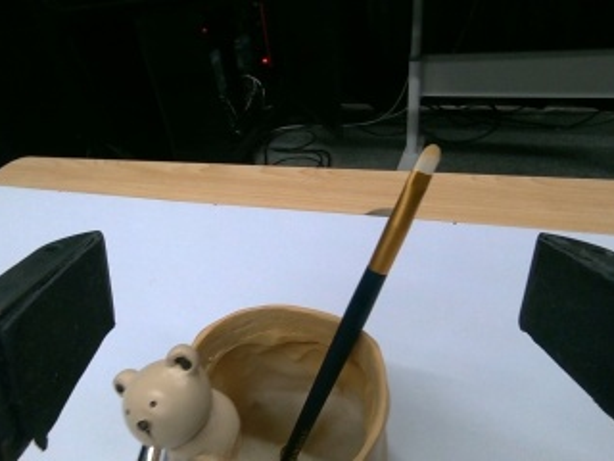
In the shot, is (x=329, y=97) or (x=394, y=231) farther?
(x=329, y=97)

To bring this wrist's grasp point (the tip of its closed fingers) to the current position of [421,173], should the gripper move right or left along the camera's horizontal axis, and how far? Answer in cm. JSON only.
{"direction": "right", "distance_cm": 3.4}

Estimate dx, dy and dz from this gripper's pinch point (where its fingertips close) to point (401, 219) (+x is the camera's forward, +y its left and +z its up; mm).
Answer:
(23, -29, 10)

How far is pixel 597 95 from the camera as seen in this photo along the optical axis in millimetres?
1411

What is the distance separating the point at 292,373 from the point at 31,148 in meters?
1.478

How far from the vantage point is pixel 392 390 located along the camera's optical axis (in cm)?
21.8

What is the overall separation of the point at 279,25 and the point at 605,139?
1390 millimetres

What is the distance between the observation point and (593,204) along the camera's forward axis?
0.336 meters

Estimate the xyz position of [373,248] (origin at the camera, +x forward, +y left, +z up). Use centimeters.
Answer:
(30.7, -4.7, -1.3)

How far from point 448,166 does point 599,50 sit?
1.899 feet

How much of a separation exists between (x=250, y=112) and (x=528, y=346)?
1.759 metres

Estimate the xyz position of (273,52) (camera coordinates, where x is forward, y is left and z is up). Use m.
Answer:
(1.878, 0.154, 0.804)

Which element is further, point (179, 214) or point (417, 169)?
point (179, 214)

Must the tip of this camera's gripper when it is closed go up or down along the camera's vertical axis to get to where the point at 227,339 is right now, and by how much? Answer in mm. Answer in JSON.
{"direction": "down", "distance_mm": 38}

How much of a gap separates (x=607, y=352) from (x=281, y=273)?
0.767ft

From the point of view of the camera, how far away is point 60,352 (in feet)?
0.221

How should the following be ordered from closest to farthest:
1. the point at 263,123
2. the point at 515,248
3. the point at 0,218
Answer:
the point at 515,248 → the point at 0,218 → the point at 263,123

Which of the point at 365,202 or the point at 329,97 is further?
the point at 329,97

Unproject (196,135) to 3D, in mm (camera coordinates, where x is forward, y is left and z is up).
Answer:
(1503, 405, 348)

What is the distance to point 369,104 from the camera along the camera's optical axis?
76.60 inches

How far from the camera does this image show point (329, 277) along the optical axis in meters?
0.289

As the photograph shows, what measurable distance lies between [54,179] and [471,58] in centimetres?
140.0

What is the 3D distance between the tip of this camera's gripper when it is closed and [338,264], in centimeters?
18.7

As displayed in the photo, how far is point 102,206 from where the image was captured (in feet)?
1.319

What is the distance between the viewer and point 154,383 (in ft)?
0.390

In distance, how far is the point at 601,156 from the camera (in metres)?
1.629

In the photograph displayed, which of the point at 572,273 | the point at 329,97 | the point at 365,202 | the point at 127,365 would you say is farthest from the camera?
the point at 329,97
